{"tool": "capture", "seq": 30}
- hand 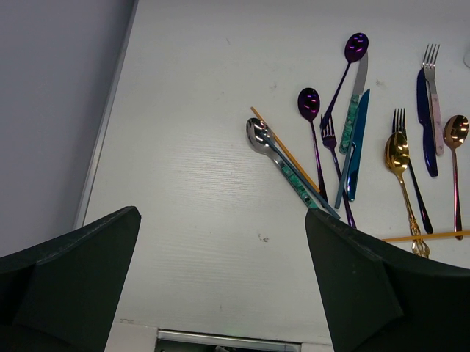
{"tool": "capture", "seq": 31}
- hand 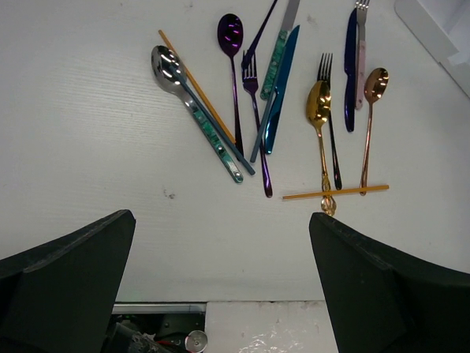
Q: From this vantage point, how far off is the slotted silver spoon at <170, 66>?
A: 15.8 inches
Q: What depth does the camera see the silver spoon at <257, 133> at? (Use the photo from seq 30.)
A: 18.2 inches
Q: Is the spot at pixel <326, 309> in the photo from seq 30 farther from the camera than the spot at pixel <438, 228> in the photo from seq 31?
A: no
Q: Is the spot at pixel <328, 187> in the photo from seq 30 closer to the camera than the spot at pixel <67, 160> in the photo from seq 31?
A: no
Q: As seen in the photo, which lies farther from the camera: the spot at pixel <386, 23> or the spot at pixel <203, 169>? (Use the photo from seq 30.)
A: the spot at pixel <386, 23>
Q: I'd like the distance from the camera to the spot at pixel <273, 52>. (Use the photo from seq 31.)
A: 18.3 inches
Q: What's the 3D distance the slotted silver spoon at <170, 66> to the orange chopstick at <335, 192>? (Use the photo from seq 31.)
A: 11.7 inches
